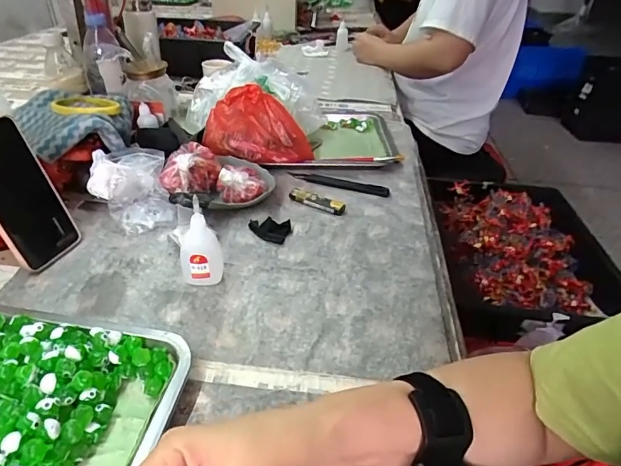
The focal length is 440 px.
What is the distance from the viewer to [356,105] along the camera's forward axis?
0.921 meters

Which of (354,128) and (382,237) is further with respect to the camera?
(354,128)

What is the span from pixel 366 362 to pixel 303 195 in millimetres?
273

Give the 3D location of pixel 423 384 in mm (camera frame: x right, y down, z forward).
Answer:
(75, 101, 301)

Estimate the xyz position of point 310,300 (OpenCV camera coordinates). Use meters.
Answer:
(-0.001, 0.070, 0.453)

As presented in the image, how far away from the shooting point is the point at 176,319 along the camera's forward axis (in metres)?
0.424

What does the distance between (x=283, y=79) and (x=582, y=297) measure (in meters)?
0.659

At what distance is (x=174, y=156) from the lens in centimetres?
58.4

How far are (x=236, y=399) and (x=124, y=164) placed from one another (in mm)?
343

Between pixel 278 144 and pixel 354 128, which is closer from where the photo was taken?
pixel 278 144

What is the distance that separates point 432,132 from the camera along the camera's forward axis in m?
1.155

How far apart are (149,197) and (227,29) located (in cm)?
80.4

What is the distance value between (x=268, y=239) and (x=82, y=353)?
9.73 inches

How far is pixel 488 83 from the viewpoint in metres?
1.123

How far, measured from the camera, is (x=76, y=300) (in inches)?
17.20

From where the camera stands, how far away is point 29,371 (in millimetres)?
325

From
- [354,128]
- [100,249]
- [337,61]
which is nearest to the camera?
[100,249]

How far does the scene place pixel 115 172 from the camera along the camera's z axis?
53.7 cm

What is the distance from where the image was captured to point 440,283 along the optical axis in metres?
0.491

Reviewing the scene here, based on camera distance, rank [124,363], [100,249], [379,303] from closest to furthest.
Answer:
1. [124,363]
2. [379,303]
3. [100,249]

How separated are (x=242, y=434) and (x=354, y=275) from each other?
27.7 centimetres

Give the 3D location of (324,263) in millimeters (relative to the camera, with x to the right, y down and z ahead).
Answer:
(15, 34, 502)
